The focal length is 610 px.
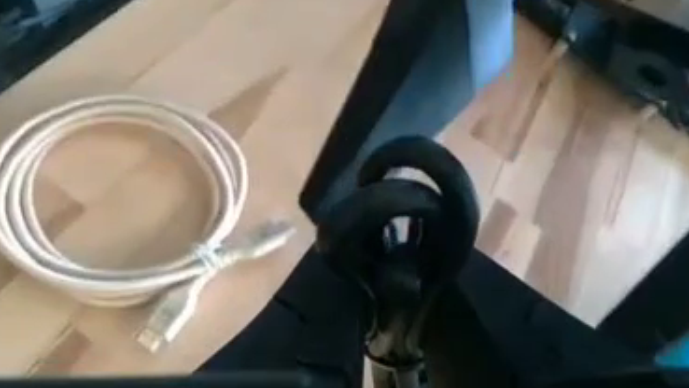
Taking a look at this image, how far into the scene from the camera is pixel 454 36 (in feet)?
0.42

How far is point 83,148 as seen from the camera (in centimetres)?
38.4

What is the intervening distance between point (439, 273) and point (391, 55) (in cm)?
5.2

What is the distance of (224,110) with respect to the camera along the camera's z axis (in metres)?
0.43

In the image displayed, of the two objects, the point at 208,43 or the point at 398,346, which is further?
the point at 208,43

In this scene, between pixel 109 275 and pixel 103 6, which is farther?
pixel 103 6

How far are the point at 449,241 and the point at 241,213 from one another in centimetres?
32.4

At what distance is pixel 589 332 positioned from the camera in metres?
0.07

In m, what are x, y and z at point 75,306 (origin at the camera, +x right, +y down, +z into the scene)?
(-0.151, 0.063, 0.343)

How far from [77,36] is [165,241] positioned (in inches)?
6.61

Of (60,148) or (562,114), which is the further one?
(562,114)

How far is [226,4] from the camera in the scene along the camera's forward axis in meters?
0.48

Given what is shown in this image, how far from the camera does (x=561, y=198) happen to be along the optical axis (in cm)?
50.8

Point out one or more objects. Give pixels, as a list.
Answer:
- looped black cable (396, 207)

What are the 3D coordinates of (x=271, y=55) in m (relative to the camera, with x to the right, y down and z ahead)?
(-0.058, -0.111, 0.473)

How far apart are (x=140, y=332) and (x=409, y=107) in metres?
0.27

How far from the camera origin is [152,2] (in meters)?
0.46

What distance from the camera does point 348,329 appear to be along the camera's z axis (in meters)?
0.07
